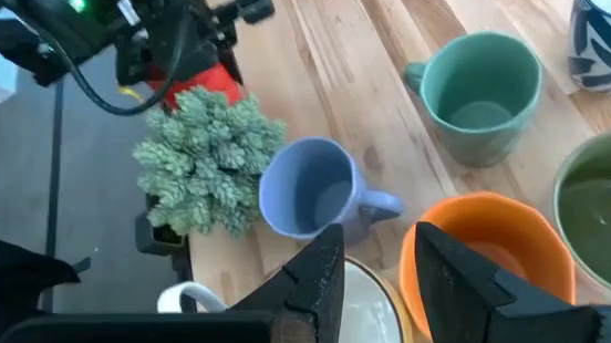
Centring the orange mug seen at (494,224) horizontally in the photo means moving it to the left.
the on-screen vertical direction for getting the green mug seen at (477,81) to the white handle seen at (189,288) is down
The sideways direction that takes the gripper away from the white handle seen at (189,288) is right.
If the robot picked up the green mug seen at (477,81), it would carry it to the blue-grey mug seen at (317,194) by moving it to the left in the frame.
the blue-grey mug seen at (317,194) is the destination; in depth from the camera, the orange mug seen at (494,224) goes farther
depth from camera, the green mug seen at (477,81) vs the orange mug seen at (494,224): farther
